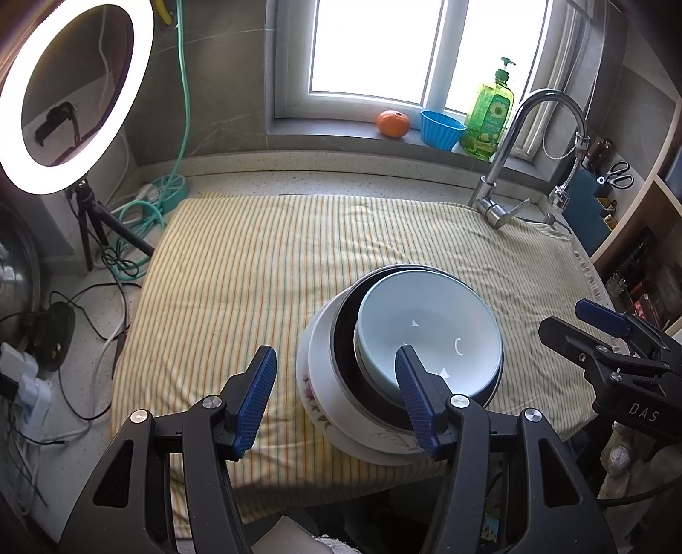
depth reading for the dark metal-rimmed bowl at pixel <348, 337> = 18.1 centimeters.
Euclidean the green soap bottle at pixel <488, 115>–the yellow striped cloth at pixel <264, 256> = 57.9 centimeters.
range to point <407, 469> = 21.3 centimeters.
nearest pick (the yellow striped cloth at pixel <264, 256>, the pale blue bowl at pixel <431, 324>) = The pale blue bowl.
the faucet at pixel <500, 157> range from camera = 36.9 centimeters.
